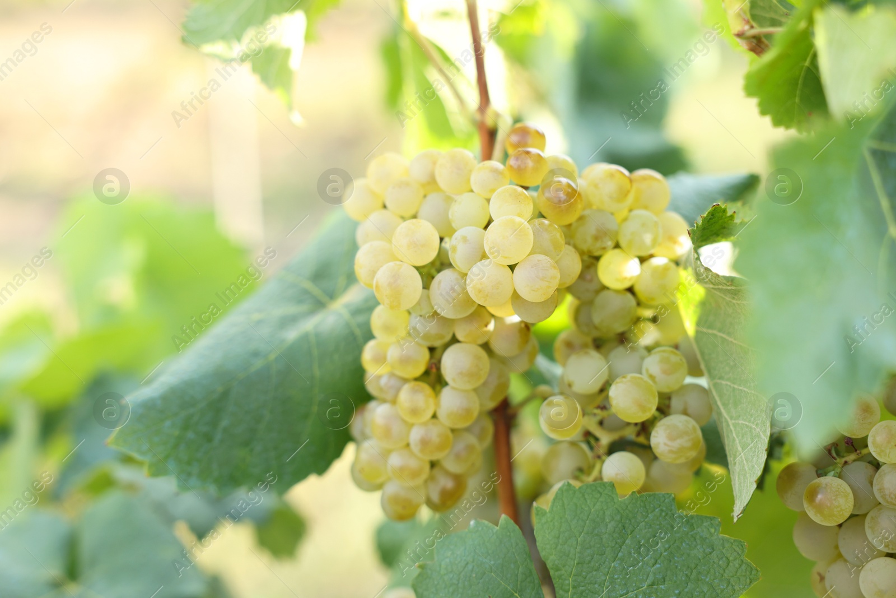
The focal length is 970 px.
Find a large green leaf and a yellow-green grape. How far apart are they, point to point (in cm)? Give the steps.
Large green leaf: at (264, 380), depth ≈ 30.4 cm
Yellow-green grape: at (493, 385), depth ≈ 27.6 cm
Gap in the image plane ≈ 7.1 cm
Depth gap = 30.4 - 27.6 = 2.8 cm
Distance = √(gap in the image plane² + depth gap²) = √(7.1² + 2.8²) = 7.6 cm
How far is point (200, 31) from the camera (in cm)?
31.1
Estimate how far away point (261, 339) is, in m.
0.312
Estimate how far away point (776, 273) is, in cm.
19.3
